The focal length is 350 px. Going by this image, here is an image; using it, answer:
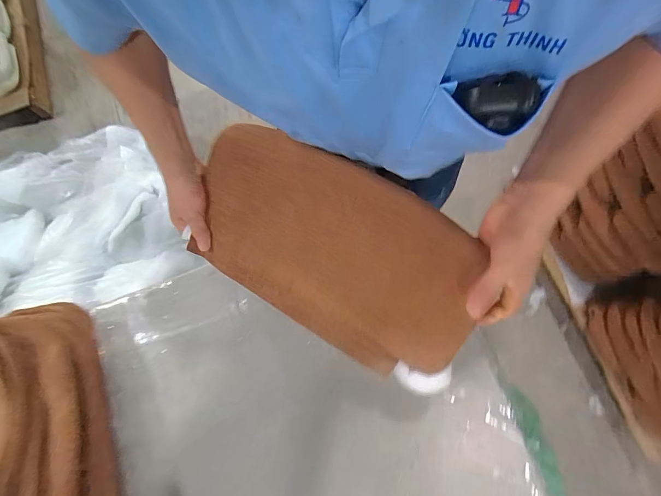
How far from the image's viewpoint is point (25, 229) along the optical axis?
1170 mm

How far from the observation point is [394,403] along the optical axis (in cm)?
56.7

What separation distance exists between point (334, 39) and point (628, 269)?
3.656 feet

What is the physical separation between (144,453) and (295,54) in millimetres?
613

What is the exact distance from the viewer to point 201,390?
569 millimetres

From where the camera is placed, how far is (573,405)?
1.25 metres

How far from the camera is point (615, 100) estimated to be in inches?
12.35

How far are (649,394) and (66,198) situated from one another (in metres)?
1.98

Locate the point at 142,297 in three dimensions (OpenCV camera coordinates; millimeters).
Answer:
(-342, 91, 630)

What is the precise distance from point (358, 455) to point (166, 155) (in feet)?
1.78

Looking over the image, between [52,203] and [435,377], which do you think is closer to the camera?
[435,377]

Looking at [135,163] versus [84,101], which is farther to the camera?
[84,101]

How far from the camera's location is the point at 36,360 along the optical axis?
521mm

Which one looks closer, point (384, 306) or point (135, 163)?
point (384, 306)

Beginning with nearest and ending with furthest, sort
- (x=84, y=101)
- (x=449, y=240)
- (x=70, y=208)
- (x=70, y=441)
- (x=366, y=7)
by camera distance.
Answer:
1. (x=366, y=7)
2. (x=449, y=240)
3. (x=70, y=441)
4. (x=70, y=208)
5. (x=84, y=101)

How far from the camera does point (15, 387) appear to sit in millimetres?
481

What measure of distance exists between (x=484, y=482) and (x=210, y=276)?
21.96 inches

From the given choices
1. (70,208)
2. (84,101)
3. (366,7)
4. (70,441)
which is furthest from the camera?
(84,101)

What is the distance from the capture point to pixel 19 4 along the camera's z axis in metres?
1.50

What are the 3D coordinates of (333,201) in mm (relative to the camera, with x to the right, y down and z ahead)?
(4, -60, 452)

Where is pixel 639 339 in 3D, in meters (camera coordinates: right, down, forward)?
(0.906, 0.268, 1.013)

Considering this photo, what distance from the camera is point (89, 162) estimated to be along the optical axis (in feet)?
4.01

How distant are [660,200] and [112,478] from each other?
1275mm
